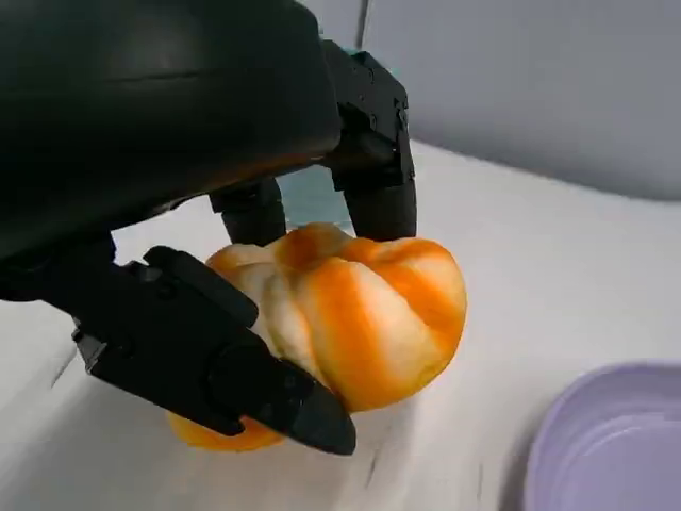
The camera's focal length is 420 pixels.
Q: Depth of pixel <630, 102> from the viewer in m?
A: 0.399
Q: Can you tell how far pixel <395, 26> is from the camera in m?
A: 0.430
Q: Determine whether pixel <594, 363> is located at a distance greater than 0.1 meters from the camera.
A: yes
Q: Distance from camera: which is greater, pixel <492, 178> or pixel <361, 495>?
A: pixel <492, 178>
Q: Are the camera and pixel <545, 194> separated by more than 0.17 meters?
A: yes
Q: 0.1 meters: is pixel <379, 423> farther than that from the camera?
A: yes
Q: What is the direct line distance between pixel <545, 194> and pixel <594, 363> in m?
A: 0.192
